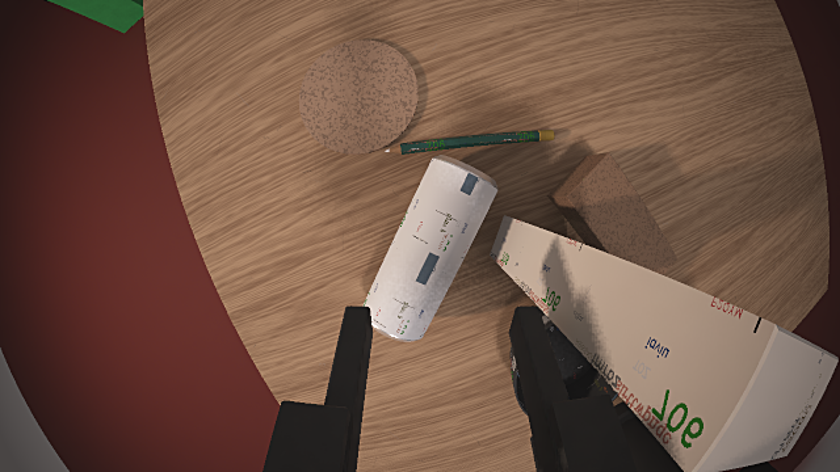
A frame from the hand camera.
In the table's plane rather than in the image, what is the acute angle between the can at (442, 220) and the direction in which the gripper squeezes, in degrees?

65°

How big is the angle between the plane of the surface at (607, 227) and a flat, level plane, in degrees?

0°

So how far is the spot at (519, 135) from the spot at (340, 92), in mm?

149 millimeters

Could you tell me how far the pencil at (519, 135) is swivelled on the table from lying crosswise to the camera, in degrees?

7°

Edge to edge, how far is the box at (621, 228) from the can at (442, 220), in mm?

49 millimeters

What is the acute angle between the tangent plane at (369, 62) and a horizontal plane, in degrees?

0°

